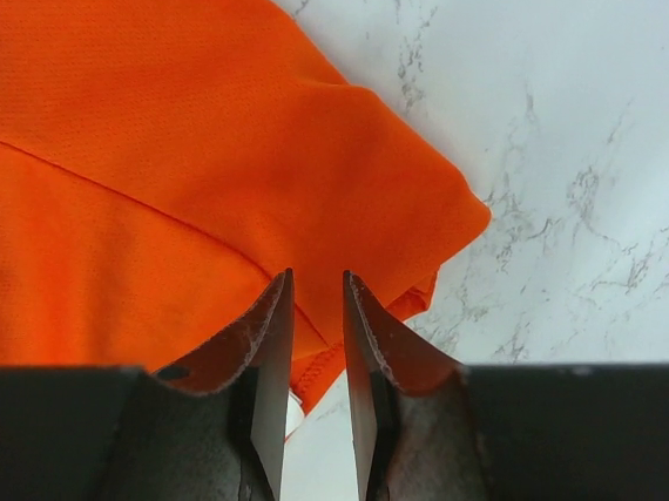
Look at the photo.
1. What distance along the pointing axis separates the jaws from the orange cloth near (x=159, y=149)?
38 millimetres
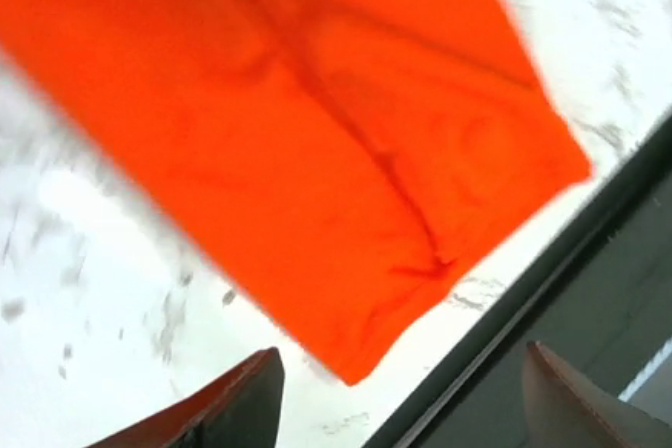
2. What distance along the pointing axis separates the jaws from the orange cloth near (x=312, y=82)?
190 millimetres
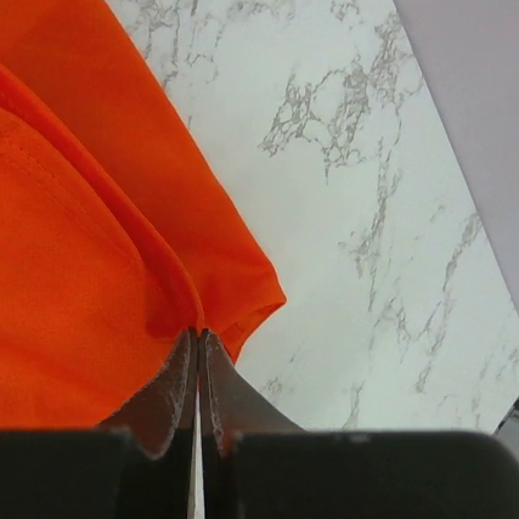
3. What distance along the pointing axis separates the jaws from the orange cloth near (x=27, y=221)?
65 millimetres
